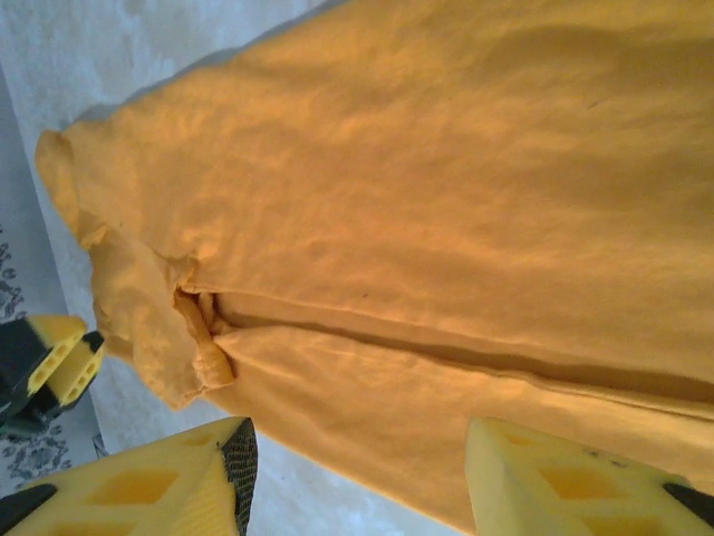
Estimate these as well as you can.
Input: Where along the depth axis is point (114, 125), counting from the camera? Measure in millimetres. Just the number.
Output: 321
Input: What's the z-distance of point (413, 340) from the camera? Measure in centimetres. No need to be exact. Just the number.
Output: 19
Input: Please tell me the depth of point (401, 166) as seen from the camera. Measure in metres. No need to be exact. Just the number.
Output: 0.17
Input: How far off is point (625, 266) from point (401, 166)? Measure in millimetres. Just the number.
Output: 85
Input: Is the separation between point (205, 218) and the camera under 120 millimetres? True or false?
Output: false
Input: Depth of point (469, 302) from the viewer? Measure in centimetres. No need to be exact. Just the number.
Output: 17
